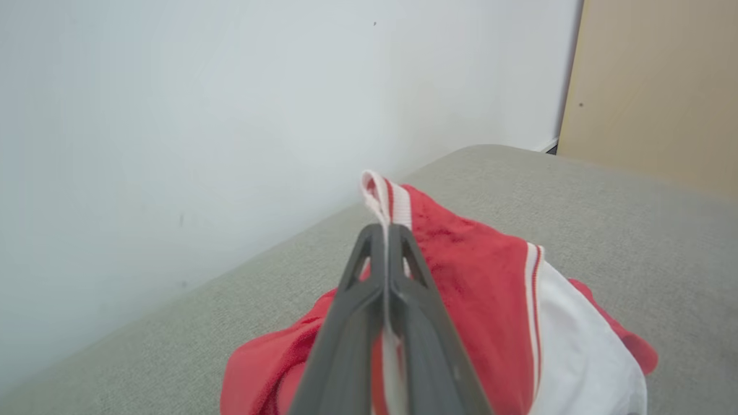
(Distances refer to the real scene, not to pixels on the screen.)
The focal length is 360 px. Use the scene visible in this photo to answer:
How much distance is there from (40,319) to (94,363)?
0.569 feet

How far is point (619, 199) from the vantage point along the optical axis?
1.528 feet

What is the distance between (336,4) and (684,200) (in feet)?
1.838

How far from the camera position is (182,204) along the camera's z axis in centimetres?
45.8

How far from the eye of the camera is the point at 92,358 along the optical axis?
0.292 metres

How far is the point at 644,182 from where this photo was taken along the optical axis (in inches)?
19.32

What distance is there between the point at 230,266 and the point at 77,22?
1.129 ft

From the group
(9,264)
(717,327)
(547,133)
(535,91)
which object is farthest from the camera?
(547,133)

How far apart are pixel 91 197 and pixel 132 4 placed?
21.4 cm

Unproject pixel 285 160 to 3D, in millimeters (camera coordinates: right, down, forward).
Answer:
(-128, -73, 543)

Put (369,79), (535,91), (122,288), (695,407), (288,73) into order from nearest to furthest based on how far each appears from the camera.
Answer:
(695,407), (122,288), (288,73), (369,79), (535,91)

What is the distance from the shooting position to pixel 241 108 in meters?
0.473

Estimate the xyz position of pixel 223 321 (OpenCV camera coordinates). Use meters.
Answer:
(-0.128, 0.100, 0.313)

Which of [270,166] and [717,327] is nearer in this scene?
[717,327]

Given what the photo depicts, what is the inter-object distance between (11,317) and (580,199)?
683mm

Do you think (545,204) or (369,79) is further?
(369,79)

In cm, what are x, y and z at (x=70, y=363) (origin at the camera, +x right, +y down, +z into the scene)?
(-25.0, 13.1, 29.0)

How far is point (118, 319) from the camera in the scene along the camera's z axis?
44.3 centimetres

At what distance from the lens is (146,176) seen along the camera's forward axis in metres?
0.420

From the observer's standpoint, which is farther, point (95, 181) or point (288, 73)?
point (288, 73)

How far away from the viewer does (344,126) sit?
1.975 feet

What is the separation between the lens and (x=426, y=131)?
75.3cm

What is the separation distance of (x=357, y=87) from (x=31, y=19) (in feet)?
1.349
